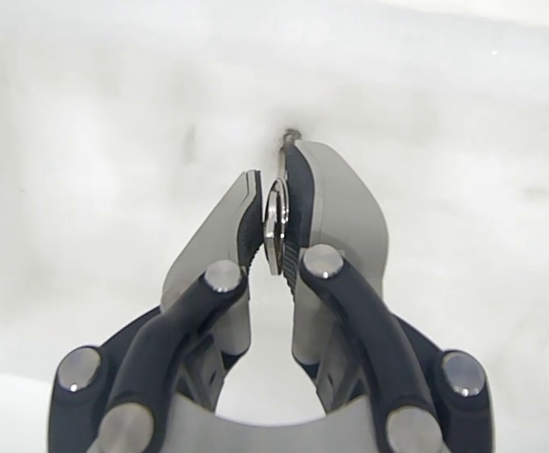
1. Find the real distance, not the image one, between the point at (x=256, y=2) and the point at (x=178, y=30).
About 3.2 cm.
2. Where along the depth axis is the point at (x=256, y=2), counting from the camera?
About 13.6 cm.
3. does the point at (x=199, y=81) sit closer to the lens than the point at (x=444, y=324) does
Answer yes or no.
Yes.
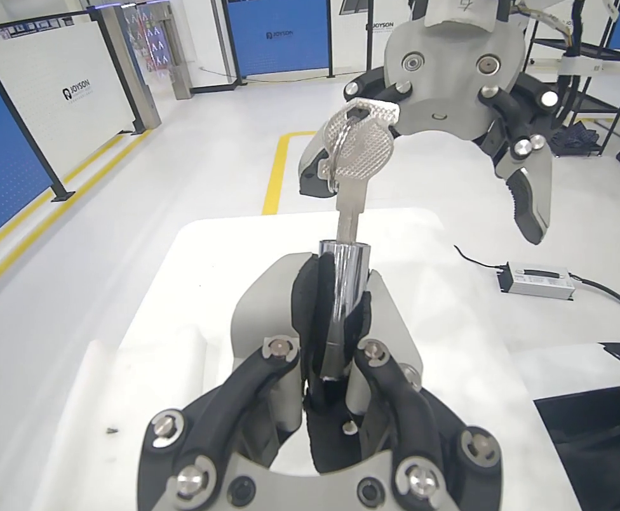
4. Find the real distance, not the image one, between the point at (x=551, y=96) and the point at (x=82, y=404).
About 53.1 cm.
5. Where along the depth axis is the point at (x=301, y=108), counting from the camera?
About 363.1 cm.
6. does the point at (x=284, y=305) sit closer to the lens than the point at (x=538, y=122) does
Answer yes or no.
Yes.
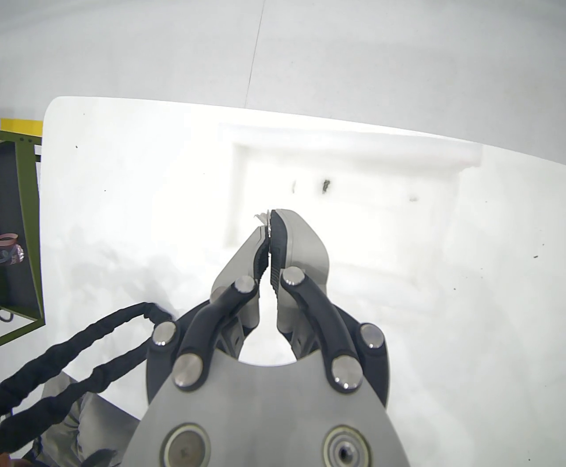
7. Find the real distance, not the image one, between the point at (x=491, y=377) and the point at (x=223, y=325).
About 35.6 cm.
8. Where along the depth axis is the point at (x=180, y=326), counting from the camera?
About 7.6 cm.
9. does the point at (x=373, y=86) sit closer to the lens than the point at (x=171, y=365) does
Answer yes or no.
No.
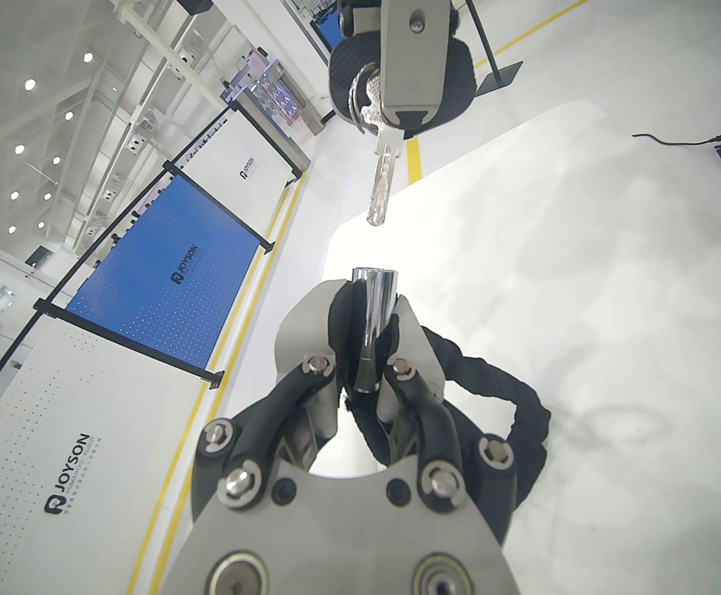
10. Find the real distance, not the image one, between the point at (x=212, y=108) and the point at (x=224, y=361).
About 487.7 cm.
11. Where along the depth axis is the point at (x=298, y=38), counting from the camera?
About 364.6 cm.
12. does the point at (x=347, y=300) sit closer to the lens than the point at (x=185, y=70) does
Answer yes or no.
Yes.
